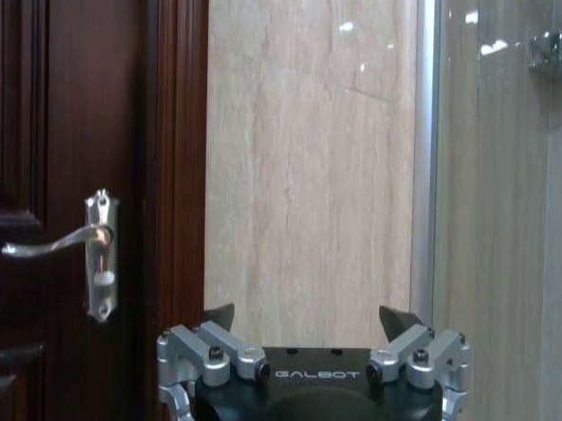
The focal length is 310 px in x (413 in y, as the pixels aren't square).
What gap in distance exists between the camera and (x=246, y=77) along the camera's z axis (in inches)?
18.62

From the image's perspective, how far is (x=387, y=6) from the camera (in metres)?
0.639

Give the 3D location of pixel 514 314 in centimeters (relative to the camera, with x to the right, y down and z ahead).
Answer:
(80.2, 26.8, 100.5)

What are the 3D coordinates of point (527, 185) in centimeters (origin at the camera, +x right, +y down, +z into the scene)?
(88.1, -6.8, 104.6)

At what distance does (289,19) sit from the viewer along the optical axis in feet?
1.680

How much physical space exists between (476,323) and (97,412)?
946 mm

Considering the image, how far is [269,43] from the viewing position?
49.4 centimetres

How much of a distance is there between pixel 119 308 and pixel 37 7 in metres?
0.329

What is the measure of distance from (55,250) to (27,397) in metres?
0.165

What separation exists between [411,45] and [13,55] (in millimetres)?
712

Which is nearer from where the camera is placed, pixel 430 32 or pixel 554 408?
pixel 430 32

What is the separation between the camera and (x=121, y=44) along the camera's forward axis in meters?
0.463

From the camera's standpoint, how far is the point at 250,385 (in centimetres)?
11.9

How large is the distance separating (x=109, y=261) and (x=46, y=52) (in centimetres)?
22.9

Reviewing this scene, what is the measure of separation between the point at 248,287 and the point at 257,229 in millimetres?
70

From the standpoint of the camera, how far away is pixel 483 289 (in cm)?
88.8

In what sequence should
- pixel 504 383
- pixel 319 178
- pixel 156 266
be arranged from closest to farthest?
1. pixel 156 266
2. pixel 319 178
3. pixel 504 383

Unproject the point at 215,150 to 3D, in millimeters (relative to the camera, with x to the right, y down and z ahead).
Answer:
(-96, -66, 450)

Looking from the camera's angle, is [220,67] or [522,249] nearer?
[220,67]

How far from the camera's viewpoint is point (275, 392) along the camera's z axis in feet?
0.371

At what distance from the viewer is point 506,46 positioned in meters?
0.945

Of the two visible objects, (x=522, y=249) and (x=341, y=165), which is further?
(x=522, y=249)

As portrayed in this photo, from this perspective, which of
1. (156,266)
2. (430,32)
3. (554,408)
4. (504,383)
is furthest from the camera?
(554,408)
